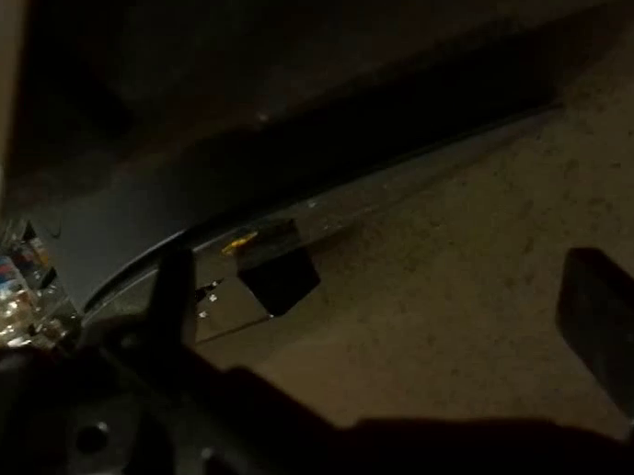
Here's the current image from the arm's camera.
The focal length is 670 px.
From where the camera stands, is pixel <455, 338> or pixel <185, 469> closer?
The nearer one is pixel <185, 469>.
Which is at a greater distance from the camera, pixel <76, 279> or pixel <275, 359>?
Probably pixel <275, 359>.
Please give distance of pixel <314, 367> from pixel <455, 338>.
Approximately 0.230 m.
